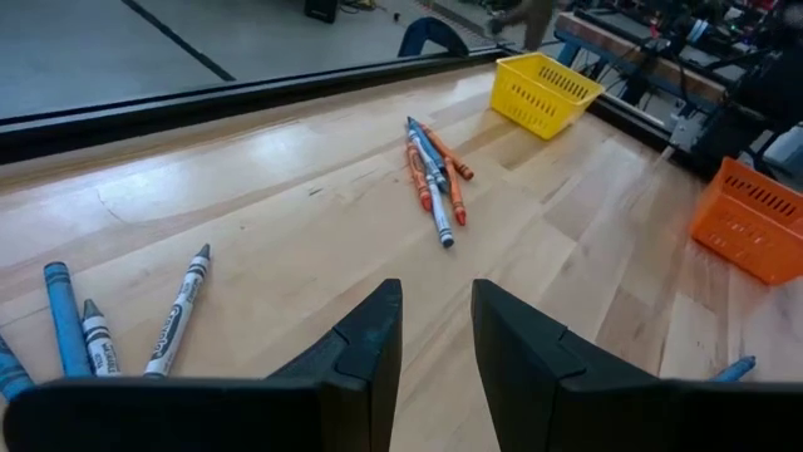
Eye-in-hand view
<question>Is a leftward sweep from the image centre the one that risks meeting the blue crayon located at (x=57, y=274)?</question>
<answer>yes</answer>
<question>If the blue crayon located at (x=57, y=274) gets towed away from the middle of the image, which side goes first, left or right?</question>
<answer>left</answer>
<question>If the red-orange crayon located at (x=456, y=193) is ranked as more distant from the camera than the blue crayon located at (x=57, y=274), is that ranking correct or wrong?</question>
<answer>correct</answer>
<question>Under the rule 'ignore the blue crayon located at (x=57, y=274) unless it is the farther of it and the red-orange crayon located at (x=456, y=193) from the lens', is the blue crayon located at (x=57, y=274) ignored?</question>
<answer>yes</answer>
